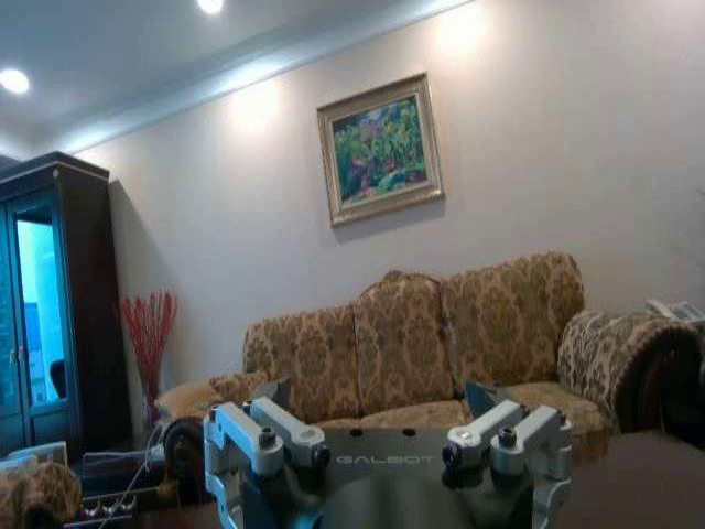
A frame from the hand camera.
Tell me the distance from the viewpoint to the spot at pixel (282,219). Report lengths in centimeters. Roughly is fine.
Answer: 258 cm
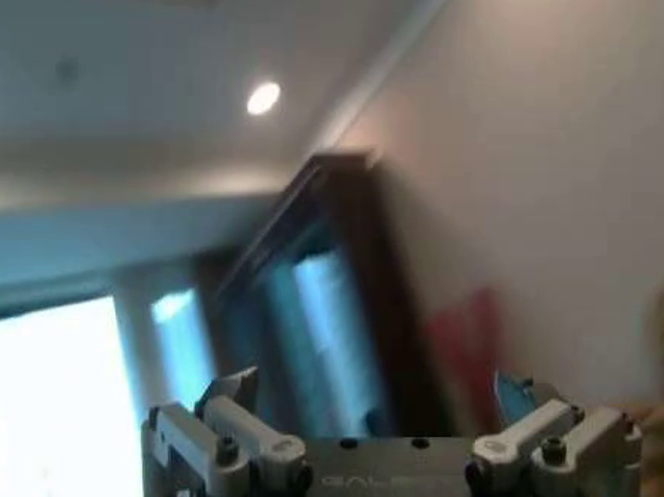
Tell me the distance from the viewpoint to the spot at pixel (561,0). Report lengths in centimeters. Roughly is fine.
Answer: 198 cm
